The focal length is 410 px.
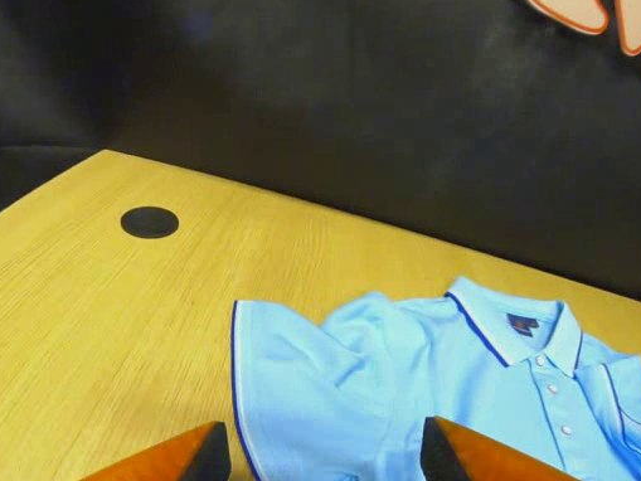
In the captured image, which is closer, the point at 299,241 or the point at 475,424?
the point at 475,424

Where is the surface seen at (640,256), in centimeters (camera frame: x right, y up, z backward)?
(46.8, -1.8, -45.5)

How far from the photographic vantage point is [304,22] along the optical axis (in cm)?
33.8

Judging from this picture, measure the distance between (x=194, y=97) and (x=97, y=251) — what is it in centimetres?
21.2

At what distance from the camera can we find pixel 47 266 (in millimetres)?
249

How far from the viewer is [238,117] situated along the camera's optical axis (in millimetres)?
400

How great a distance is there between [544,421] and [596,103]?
37.3cm

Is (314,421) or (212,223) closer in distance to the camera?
(314,421)

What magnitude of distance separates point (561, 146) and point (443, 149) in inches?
5.50

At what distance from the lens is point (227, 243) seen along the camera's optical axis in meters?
0.345

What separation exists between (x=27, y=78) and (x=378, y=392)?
54.5 cm

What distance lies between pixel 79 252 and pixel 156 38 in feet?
0.857

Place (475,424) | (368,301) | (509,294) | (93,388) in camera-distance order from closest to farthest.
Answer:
1. (93,388)
2. (475,424)
3. (368,301)
4. (509,294)

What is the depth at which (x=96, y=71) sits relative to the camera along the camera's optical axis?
366 mm

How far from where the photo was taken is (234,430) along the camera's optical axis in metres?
0.186

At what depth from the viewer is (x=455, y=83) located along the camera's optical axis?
0.361 metres

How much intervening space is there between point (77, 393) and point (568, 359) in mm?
391

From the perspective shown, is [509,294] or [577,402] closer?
[577,402]

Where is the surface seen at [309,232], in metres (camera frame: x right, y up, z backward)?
(-0.011, 0.010, -0.405)

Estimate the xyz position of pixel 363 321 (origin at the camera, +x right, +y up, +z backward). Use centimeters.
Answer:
(3.2, -6.8, -29.1)

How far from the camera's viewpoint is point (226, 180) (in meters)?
0.442

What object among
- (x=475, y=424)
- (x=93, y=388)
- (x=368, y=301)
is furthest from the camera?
(x=368, y=301)

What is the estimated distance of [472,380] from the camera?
27.3 cm
